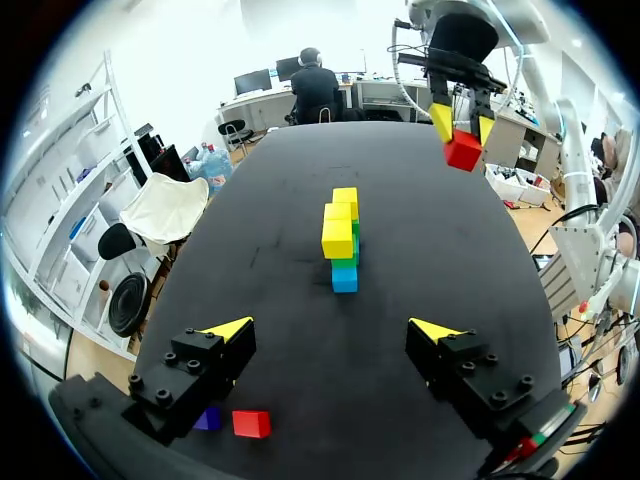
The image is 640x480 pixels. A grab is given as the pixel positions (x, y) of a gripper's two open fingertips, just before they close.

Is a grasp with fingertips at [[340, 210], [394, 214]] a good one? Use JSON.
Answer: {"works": false, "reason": "finger_hits_object"}

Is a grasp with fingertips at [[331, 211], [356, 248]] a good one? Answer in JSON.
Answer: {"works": false, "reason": "finger_hits_object"}

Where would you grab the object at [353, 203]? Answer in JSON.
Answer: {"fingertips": [[319, 228], [360, 231]]}

